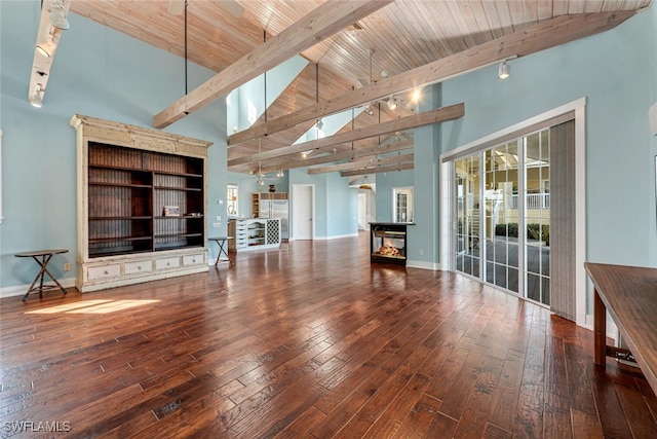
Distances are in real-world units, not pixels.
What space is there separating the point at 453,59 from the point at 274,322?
12.2 ft

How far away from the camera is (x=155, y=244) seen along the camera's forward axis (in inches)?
201

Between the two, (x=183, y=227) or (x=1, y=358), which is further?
(x=183, y=227)

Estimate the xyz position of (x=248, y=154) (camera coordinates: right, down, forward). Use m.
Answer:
(-2.76, -2.25, 9.61)

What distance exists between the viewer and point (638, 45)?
7.39 feet

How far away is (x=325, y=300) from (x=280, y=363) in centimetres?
154

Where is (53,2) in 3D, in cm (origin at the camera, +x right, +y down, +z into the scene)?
(-205, -162, 206)

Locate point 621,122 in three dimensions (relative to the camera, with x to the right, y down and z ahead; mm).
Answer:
(2535, -835, 2393)

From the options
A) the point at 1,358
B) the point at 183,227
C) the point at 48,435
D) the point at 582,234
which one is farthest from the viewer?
the point at 183,227

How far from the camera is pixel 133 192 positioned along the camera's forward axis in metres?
4.87

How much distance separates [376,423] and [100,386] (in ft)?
5.92

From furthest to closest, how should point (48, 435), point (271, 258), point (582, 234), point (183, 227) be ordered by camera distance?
1. point (271, 258)
2. point (183, 227)
3. point (582, 234)
4. point (48, 435)

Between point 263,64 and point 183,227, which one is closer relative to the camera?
point 263,64

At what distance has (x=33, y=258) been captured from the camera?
13.0ft

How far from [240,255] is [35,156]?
4549 millimetres

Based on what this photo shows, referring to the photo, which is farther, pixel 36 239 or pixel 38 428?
pixel 36 239

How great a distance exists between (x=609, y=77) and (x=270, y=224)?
8415 mm

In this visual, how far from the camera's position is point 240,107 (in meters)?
9.16

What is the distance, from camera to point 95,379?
6.24 ft

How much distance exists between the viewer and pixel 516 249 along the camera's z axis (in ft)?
12.4

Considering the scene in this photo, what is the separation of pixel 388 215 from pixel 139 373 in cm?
968

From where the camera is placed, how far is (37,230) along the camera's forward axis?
3.98 m

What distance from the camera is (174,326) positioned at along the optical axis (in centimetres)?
280
